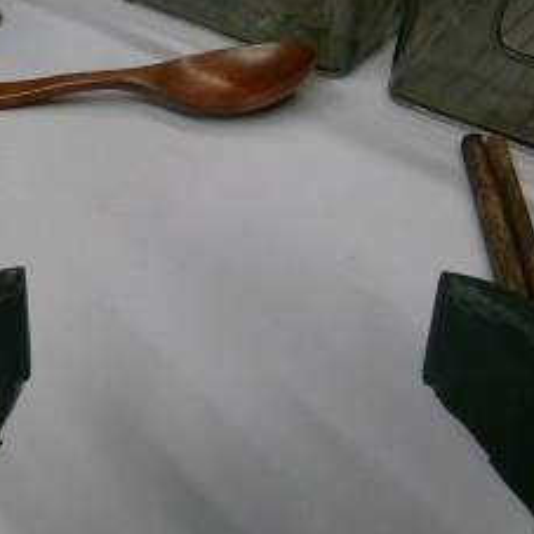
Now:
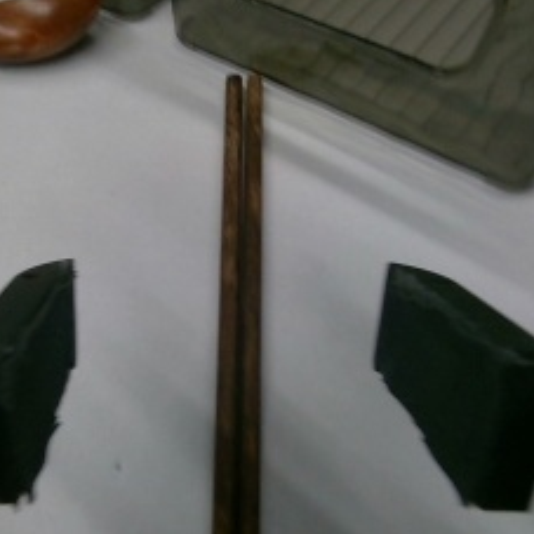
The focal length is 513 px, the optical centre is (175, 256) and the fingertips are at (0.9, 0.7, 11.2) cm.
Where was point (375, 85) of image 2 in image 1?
out of view
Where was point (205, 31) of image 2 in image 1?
[426, 89]
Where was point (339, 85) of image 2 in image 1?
out of view
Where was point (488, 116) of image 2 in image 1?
out of view
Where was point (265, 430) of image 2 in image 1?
out of view
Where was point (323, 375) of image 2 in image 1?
out of view
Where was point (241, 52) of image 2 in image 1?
[473, 110]
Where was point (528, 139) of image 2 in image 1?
out of view
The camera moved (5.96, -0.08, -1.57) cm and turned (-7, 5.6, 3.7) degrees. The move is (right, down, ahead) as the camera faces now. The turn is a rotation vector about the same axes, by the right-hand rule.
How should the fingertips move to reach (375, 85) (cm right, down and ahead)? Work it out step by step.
Match in image 1: out of view, so can't triangulate
Depth by eye ≈ 16.7 cm
Right of the camera = (x - centre x) * depth / focal length = (375 - 175) * 16.7 / 513 = 6.5 cm
Down from the camera = (y - centre y) * depth / focal length = (85 - 256) * 16.7 / 513 = -5.6 cm
Offset = (right, down, depth) - fingertips = (6.5, -5.6, 16.7) - (0.9, 0.7, 11.2) = (5.6, -6.3, 5.5) cm
Would the fingertips close on that exact spot? no
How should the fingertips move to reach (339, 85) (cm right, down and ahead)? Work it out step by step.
Match in image 1: out of view, so can't triangulate
Depth by eye ≈ 17.6 cm
Right of the camera = (x - centre x) * depth / focal length = (339 - 175) * 17.6 / 513 = 5.6 cm
Down from the camera = (y - centre y) * depth / focal length = (85 - 256) * 17.6 / 513 = -5.9 cm
Offset = (right, down, depth) - fingertips = (5.6, -5.9, 17.6) - (0.9, 0.7, 11.2) = (4.7, -6.6, 6.4) cm
Would the fingertips close on that exact spot? no
